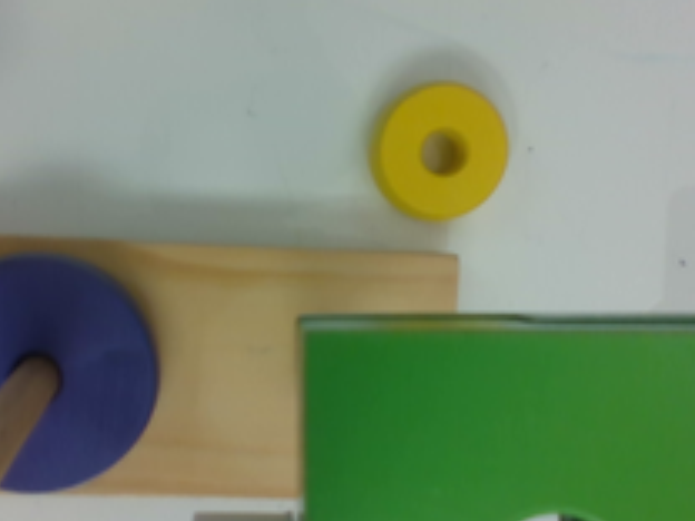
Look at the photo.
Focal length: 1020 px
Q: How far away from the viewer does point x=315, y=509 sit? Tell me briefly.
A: About 108 mm.
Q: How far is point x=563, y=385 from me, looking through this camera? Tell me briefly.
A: Depth: 108 mm.
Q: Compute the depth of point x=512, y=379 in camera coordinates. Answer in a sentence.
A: I'd estimate 108 mm.
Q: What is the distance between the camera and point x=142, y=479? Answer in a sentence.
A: Its depth is about 342 mm.
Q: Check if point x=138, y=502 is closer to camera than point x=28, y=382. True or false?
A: False
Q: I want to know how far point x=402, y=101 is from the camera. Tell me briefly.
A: About 349 mm.
